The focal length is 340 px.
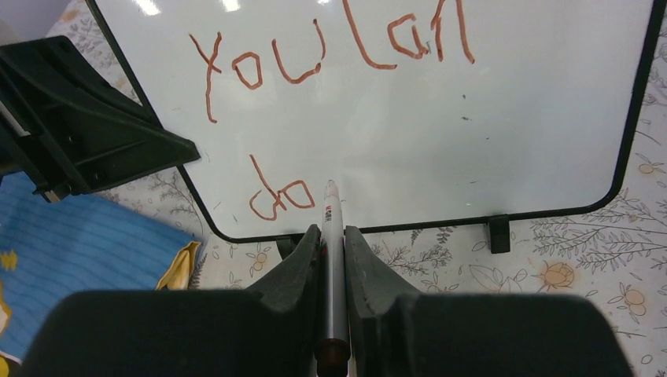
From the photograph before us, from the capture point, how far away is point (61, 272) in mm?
348

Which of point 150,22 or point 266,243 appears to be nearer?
point 150,22

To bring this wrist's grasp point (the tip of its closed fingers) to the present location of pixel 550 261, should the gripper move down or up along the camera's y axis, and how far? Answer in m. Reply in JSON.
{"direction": "down", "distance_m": 0.032}

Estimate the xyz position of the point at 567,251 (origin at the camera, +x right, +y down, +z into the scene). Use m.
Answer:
(0.168, 0.043, 0.245)

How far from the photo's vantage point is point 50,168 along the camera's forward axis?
0.231 metres

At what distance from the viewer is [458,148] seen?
0.218 m

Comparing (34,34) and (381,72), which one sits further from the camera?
(34,34)

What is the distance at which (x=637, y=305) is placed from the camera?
0.224 meters

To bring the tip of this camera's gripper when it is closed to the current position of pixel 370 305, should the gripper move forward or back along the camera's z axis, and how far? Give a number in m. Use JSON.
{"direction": "back", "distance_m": 0.083}

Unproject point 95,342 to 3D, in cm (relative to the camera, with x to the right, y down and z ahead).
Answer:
(-2.2, 1.4, 3.1)

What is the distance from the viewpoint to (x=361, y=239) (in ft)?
0.406

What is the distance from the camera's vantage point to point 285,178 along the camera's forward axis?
0.821 feet

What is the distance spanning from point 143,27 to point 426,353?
242 millimetres

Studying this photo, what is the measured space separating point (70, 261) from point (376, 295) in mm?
399

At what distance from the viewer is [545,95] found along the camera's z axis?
0.631 ft

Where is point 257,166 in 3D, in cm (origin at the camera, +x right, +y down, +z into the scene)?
(-5.8, -1.9, 24.8)

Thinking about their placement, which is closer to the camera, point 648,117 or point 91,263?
point 648,117

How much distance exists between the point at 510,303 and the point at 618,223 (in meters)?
0.281

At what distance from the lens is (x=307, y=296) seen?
80 millimetres

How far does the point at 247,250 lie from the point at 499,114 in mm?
234

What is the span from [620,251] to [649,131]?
4.00 inches

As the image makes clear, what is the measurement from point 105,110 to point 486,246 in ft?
0.947

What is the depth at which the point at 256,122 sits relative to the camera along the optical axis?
22.8cm

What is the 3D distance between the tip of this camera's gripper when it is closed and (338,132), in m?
0.095

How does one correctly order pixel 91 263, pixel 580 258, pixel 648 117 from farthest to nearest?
pixel 91 263
pixel 648 117
pixel 580 258

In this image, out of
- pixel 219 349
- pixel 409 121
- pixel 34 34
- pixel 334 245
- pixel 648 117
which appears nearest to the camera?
pixel 219 349

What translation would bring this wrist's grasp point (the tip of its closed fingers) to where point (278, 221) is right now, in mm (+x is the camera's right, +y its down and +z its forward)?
(-46, 5, 125)
